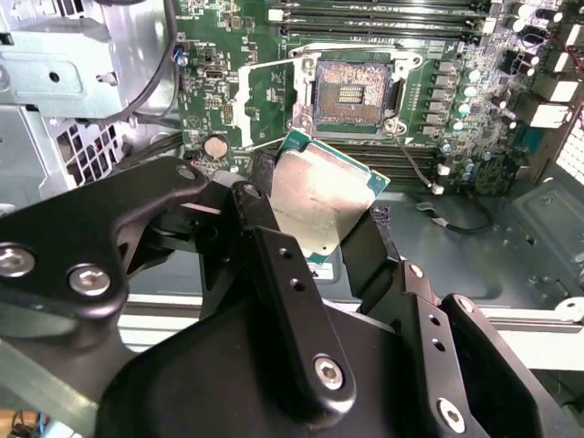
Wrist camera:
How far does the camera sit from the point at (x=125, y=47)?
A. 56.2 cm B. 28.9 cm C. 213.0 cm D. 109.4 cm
B
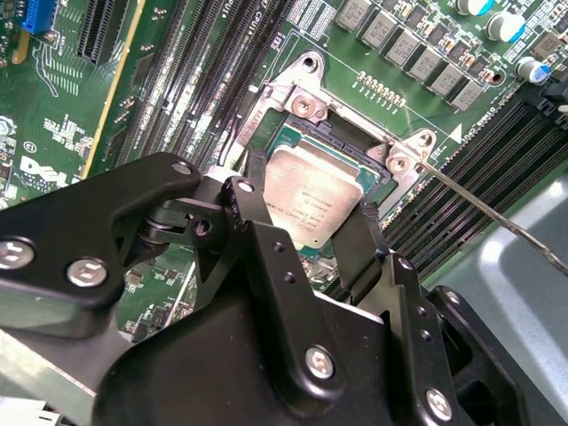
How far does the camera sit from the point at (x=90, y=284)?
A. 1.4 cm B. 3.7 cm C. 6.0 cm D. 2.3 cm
C
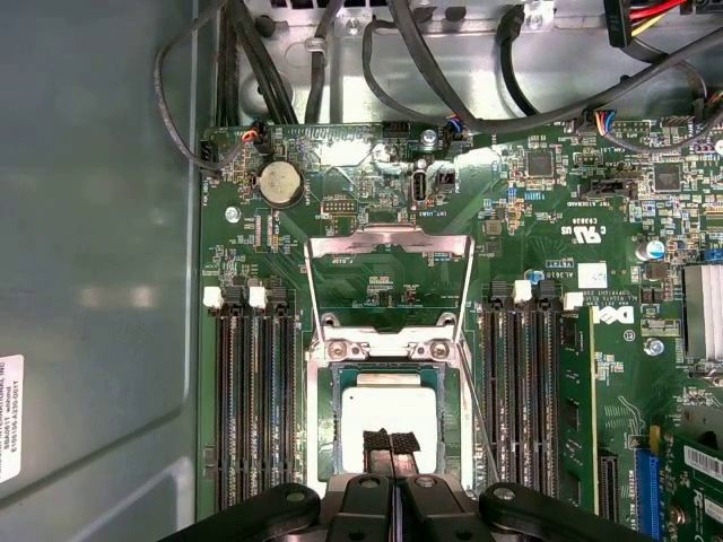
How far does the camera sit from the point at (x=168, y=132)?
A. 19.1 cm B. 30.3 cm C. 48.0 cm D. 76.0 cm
A
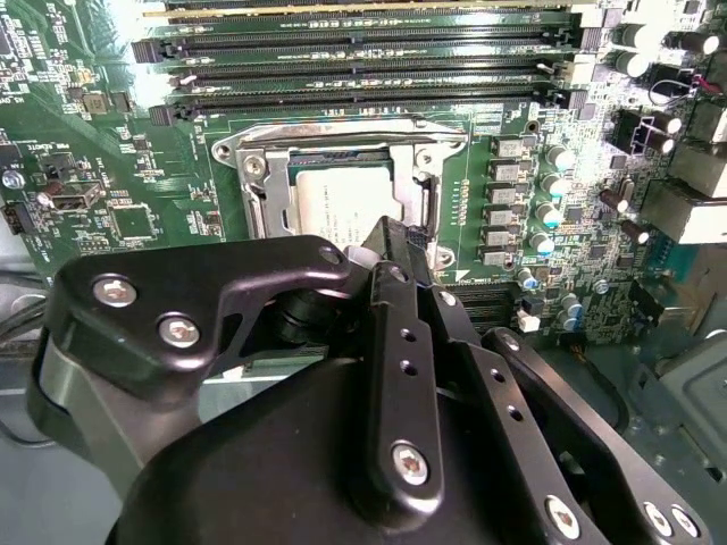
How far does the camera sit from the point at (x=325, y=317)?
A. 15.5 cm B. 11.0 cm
B
